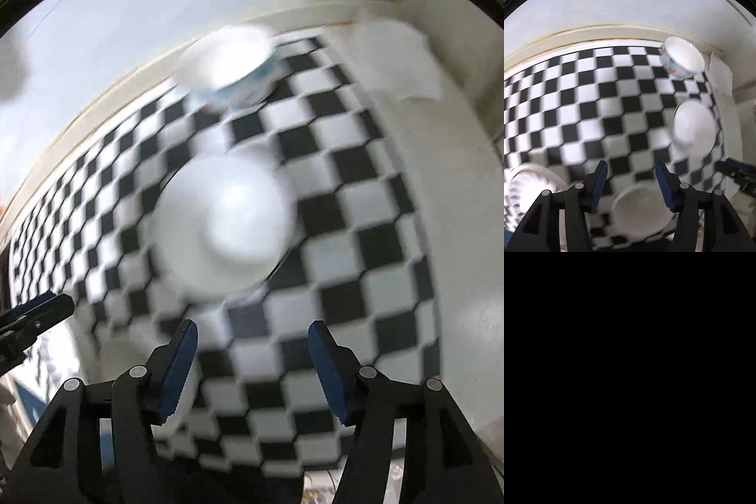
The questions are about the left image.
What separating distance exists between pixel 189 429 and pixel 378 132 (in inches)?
14.61

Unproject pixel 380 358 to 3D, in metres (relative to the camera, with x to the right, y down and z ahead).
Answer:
(0.108, 0.088, 0.164)

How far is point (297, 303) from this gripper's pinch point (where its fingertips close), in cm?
7.3

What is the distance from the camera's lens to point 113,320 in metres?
0.26

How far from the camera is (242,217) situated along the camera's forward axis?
0.21 m

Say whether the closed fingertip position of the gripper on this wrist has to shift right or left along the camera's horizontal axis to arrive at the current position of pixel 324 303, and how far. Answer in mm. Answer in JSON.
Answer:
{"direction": "right", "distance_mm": 58}

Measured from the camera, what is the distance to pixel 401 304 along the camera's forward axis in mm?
163

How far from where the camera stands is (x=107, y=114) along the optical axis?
299mm

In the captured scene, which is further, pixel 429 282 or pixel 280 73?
pixel 280 73

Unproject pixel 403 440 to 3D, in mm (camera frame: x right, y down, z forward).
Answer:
(151, 183, 141)

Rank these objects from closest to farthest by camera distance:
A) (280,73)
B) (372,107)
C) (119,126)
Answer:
(372,107) → (280,73) → (119,126)

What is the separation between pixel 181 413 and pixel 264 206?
24.0cm

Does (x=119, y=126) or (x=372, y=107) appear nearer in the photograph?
(x=372, y=107)

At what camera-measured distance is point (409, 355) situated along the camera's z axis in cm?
15.5

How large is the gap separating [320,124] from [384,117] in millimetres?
65

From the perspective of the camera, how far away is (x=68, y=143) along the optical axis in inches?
12.68

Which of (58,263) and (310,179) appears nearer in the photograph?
(310,179)

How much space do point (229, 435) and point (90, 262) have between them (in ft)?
0.93

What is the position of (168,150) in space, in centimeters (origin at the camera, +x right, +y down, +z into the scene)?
(-9.5, -11.8, 24.5)

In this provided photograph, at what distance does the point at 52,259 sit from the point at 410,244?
519 millimetres

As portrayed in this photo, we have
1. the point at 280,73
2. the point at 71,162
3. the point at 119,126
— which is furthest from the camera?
the point at 71,162

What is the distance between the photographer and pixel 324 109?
0.633 ft

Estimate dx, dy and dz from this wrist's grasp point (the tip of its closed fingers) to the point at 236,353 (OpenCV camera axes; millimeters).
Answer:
(-15, 50, 77)

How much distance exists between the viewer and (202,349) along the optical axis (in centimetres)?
21.4

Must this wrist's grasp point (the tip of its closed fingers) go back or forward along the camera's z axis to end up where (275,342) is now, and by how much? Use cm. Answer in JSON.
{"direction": "forward", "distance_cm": 6.6}

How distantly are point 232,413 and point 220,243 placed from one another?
0.565ft

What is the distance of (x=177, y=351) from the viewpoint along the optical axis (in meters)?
0.08
